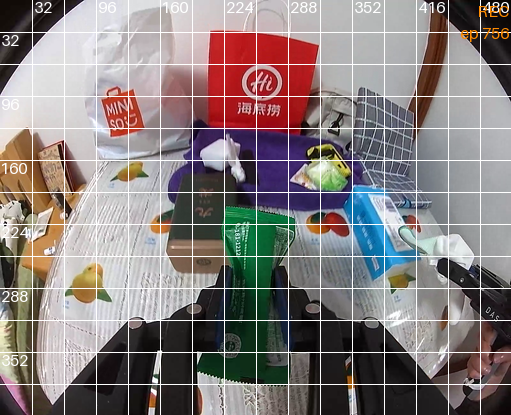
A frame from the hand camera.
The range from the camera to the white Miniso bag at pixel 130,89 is 23.2cm.
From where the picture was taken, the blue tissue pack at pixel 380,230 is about 24.8cm away.
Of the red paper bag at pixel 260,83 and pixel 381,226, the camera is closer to pixel 381,226.
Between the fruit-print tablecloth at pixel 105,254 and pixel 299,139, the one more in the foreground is the fruit-print tablecloth at pixel 105,254.
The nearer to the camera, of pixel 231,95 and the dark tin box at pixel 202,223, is the dark tin box at pixel 202,223.
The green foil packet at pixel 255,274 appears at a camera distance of 11.9cm.
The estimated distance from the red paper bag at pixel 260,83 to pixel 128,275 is 42.5cm.
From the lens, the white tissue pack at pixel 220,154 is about 33.4cm away.
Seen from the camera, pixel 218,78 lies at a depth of 32.5cm.
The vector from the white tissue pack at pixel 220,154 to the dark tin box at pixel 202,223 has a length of 17.2cm.
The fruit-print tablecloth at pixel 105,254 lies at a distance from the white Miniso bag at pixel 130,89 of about 27.8cm.
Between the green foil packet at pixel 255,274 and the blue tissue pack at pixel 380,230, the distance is 23.0cm.
